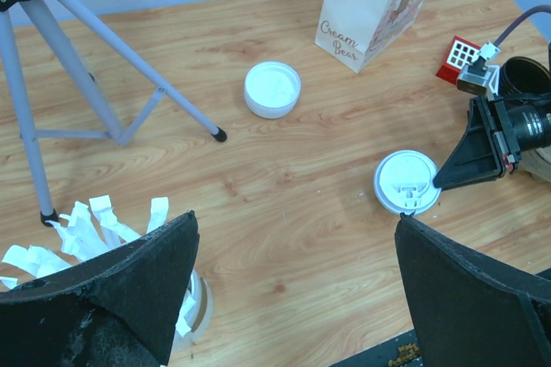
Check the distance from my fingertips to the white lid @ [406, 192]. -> Looks like 0.342 m.
